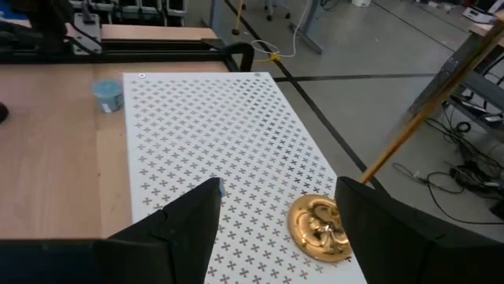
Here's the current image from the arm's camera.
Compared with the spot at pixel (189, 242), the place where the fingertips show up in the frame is higher.
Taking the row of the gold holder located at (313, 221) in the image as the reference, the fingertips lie above it.
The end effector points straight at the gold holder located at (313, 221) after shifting 4 centimeters to the right and 9 centimeters down.
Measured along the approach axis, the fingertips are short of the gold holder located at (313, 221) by 10 centimeters.
